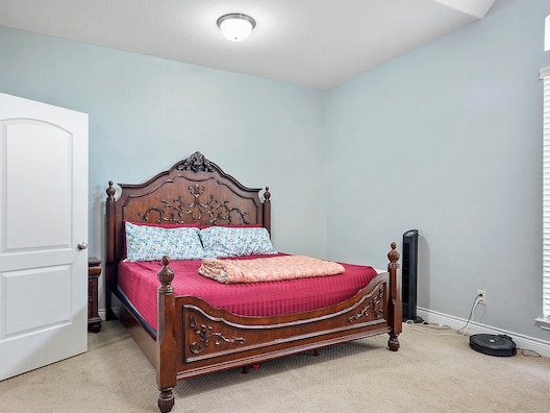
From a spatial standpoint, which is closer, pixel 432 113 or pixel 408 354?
pixel 408 354

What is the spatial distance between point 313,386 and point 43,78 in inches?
139

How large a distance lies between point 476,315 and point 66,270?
11.3ft

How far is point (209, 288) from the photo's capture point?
2.33m

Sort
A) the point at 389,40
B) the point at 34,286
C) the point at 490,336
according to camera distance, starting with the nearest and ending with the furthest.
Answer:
1. the point at 34,286
2. the point at 490,336
3. the point at 389,40

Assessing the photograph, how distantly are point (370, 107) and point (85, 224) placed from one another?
3.31 meters

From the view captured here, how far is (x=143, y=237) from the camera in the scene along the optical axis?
355cm

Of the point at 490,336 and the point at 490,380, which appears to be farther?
the point at 490,336

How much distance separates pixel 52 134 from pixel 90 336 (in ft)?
5.70

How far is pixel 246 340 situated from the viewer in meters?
2.37

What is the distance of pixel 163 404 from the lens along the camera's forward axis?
2055 mm

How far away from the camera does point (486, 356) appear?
115 inches

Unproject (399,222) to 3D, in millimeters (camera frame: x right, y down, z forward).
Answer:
(1337, 173, 4165)

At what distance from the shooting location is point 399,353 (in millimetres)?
2984

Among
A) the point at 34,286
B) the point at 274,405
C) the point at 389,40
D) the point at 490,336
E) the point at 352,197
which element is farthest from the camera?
the point at 352,197

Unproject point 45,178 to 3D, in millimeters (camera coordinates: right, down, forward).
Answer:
(-1680, -202, 2725)

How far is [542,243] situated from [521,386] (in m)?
1.12

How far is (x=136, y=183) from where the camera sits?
3.96 meters

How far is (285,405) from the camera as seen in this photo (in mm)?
2163

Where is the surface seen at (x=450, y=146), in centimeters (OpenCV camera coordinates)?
(165, -57, 366)

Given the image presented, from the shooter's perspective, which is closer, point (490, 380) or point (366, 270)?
point (490, 380)

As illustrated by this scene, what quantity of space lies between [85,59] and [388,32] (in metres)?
2.93

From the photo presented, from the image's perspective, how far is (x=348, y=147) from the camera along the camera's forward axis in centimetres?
486
